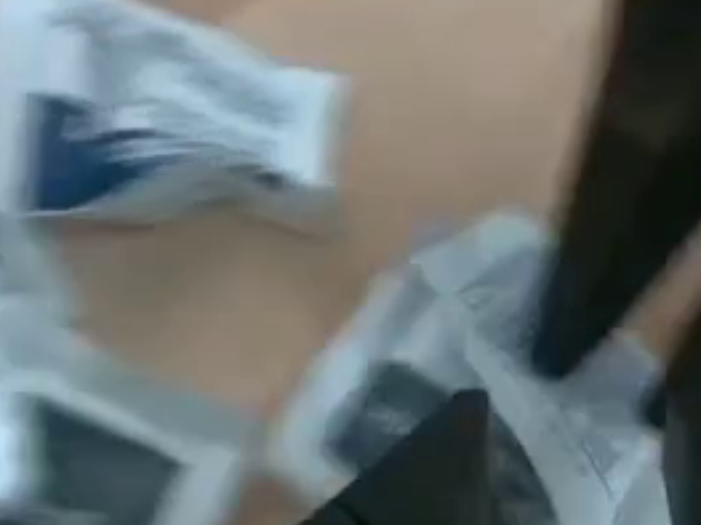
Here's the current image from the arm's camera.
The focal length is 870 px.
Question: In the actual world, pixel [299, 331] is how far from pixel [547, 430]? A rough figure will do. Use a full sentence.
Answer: The Euclidean distance from pixel [299, 331] to pixel [547, 430] measures 4 centimeters.

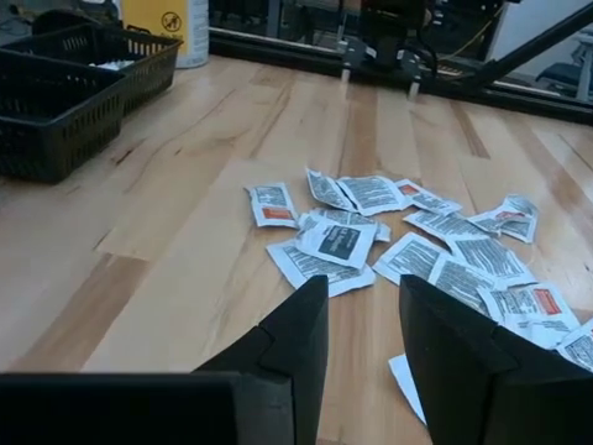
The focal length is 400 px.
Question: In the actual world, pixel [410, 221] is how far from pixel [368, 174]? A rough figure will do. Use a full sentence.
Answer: The Euclidean distance from pixel [410, 221] to pixel [368, 174] measures 8 centimeters.

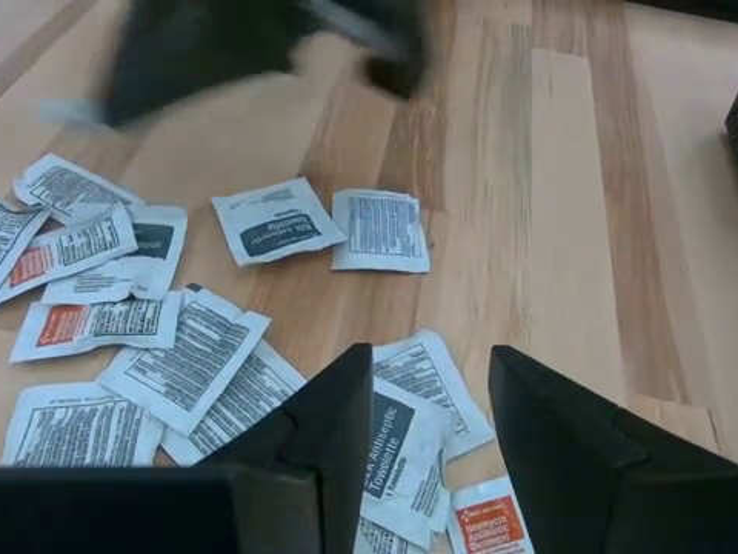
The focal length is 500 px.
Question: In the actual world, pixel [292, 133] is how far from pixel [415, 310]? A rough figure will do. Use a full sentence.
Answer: The Euclidean distance from pixel [292, 133] to pixel [415, 310] measures 14 centimeters.

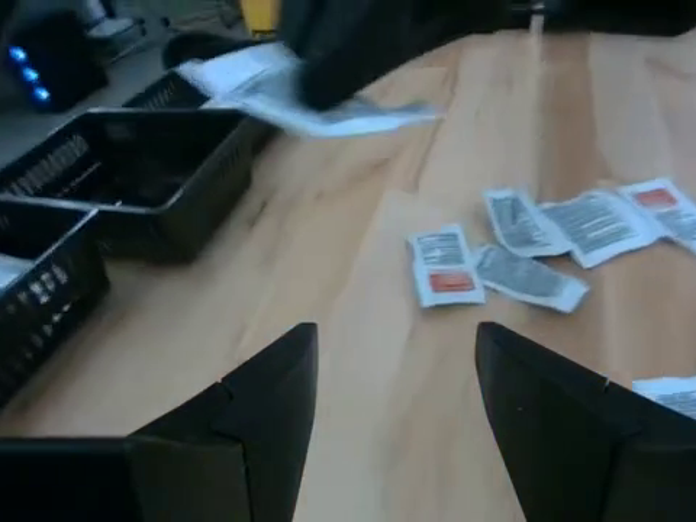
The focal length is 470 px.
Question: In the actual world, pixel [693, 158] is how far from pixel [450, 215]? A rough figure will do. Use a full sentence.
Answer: The Euclidean distance from pixel [693, 158] to pixel [450, 215] measures 16 centimeters.

